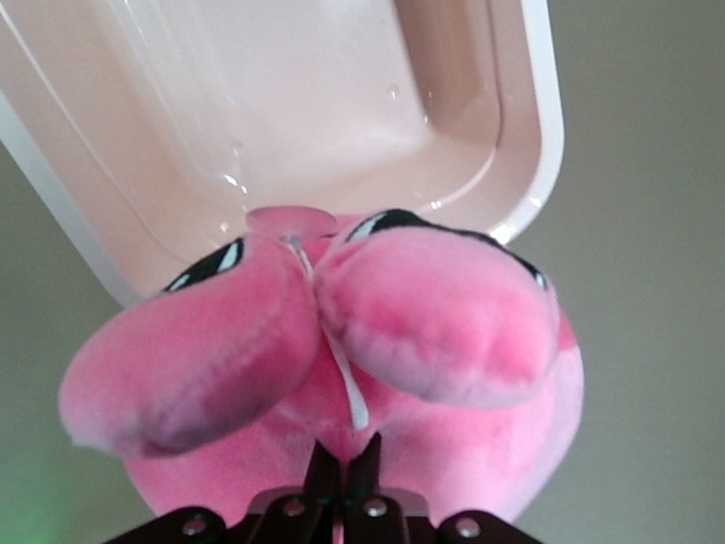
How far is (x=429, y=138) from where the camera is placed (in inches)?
15.22

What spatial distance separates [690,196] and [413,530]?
0.452 metres

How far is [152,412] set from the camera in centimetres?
13.9

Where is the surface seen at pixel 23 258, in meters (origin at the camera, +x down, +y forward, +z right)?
(-0.010, 0.416, -0.245)

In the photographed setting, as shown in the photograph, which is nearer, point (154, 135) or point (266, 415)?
point (266, 415)

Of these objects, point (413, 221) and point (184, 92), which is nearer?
point (413, 221)

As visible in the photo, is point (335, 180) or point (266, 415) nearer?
point (266, 415)

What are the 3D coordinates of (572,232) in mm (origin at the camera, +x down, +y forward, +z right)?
(-33, 462, 176)

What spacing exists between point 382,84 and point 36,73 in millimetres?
204

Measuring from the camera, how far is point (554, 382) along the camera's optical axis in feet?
0.569

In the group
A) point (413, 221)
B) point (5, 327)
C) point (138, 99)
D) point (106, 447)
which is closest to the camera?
point (106, 447)

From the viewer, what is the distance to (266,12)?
13.79 inches

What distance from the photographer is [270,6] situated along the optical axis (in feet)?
1.144

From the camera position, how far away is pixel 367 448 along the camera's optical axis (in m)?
0.145

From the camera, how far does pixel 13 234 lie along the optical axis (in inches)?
15.98

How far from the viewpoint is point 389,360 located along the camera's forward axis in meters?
0.152

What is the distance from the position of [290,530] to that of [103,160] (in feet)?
0.816

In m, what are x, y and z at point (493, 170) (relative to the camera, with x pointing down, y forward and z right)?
(-0.057, 0.312, 0.074)

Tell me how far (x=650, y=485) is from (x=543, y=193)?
524 mm

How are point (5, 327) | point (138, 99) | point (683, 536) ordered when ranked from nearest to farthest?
point (138, 99) → point (5, 327) → point (683, 536)

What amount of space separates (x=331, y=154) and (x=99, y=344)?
260mm

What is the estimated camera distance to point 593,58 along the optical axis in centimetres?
39.3

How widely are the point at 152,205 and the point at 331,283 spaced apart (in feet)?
0.697
